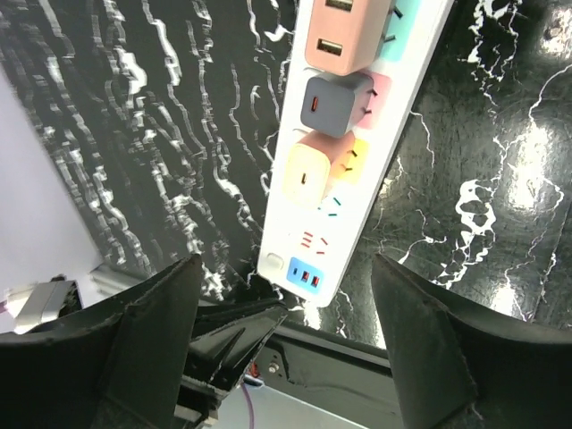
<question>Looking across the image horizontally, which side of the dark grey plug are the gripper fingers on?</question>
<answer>left</answer>
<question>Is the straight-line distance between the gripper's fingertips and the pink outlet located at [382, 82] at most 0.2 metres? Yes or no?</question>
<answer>yes</answer>
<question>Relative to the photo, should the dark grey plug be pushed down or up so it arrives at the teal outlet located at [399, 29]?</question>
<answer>up</answer>
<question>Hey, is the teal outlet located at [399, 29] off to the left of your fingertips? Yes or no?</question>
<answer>no</answer>
